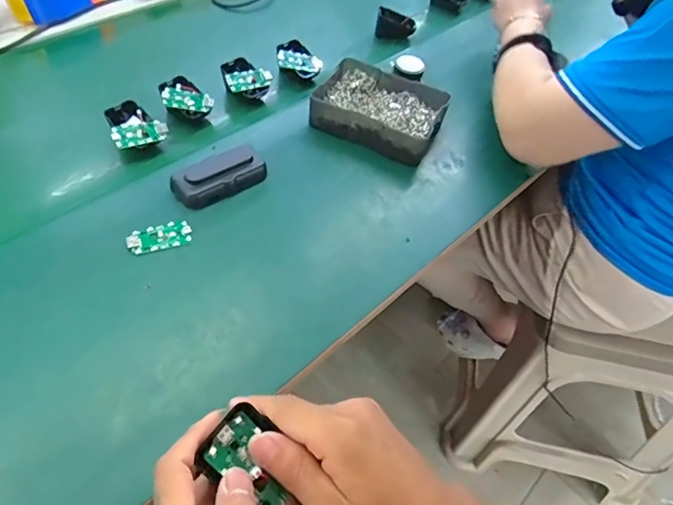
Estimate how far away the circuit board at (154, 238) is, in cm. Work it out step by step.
Edge pixels: (125, 244), (192, 230)
Actual size ≈ 7.1 cm
Apparent size = sqrt((192 - 125)^2 + (244 - 230)^2) = 68 px
Focal length ≈ 480 px
Distance from the camera = focal length * actual size / apparent size = 480 * 7.1 / 68 = 50.1 cm
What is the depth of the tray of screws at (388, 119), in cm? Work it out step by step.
Edge pixels: (315, 89), (436, 135)
Actual size ≈ 17.2 cm
Apparent size = sqrt((436 - 315)^2 + (135 - 89)^2) = 129 px
Distance from the camera = focal length * actual size / apparent size = 480 * 17.2 / 129 = 64.0 cm
